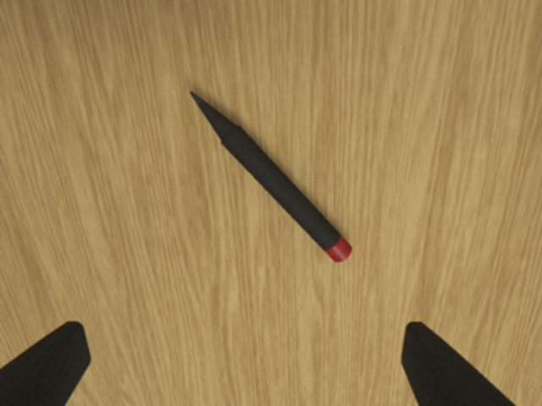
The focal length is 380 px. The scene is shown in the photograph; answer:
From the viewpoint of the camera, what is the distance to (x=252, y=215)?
0.234m

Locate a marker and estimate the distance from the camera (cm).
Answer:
(276, 183), 20.9 cm

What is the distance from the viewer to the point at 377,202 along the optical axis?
0.223 m

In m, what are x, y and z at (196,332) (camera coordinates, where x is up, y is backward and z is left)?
(-0.096, -0.279, 0.055)

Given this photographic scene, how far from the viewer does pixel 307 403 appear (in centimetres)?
29.9

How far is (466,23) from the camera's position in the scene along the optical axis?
0.181m

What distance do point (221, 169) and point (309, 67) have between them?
7.6cm

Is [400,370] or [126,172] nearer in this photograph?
[126,172]

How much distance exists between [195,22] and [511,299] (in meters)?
0.252

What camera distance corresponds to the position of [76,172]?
23.3 centimetres

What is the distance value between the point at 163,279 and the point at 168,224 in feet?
0.145

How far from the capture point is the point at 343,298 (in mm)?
254

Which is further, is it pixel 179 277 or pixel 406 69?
pixel 179 277

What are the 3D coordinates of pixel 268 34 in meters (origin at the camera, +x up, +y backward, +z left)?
(0.086, -0.191, 0.002)

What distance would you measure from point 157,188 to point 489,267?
0.212 m

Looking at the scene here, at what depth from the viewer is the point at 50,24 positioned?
0.199 m

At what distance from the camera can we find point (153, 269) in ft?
0.848

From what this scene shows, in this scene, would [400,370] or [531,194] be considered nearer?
[531,194]
